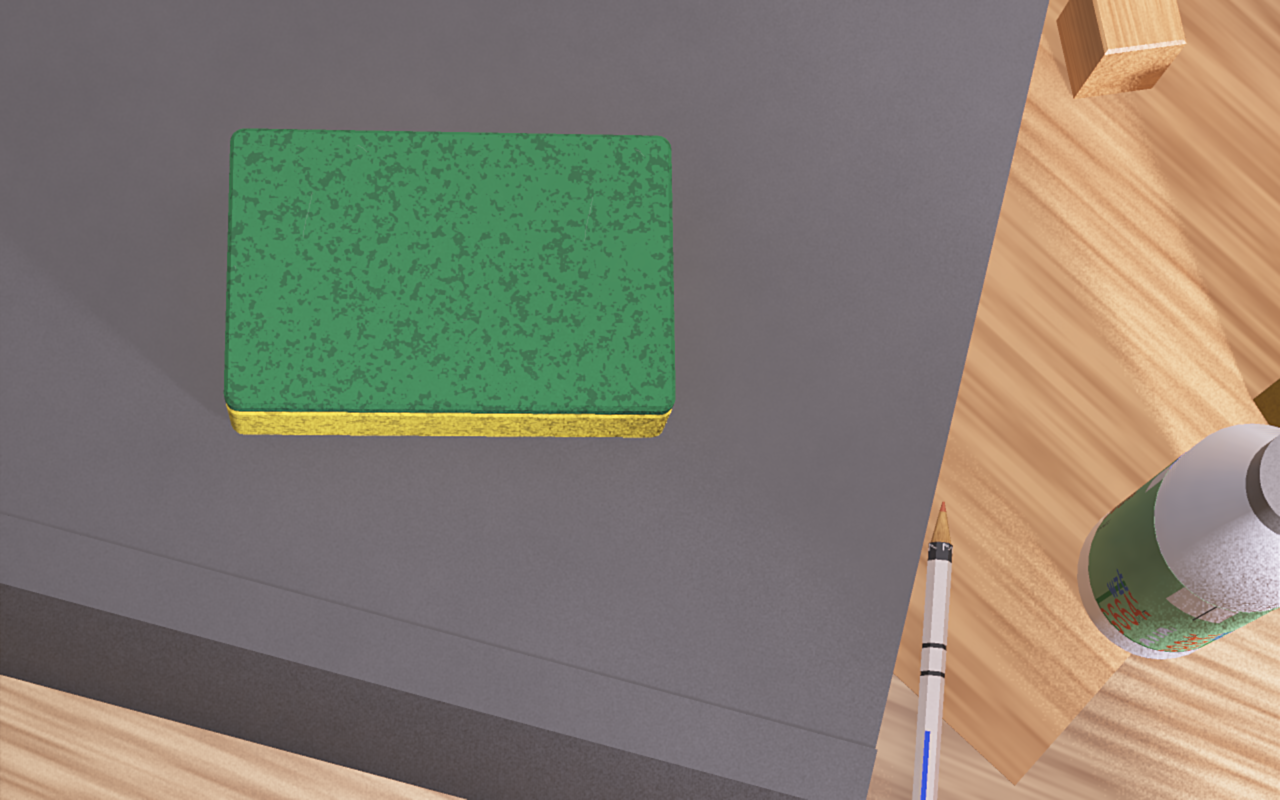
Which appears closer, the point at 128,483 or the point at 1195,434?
the point at 128,483

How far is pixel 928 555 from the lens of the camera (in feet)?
2.884

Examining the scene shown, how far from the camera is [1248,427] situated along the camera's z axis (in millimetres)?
784

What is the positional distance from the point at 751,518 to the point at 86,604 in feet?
0.537

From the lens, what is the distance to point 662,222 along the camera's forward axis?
648mm

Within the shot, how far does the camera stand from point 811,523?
66.4cm

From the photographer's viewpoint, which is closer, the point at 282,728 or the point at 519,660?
the point at 519,660

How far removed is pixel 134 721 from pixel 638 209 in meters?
0.296

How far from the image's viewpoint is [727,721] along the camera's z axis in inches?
25.57

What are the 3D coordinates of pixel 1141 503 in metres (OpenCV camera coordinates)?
(0.154, 0.032, 0.816)

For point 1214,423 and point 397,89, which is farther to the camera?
point 1214,423

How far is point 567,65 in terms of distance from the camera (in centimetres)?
68.8

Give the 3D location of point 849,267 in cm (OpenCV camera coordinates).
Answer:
(5.4, -3.4, 68.1)

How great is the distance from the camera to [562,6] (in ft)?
2.269

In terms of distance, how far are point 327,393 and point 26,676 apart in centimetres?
24.9

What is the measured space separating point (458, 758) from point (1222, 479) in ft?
0.760

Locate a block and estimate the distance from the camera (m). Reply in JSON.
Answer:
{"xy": [1118, 44], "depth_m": 0.886}

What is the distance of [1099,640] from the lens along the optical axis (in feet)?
2.893
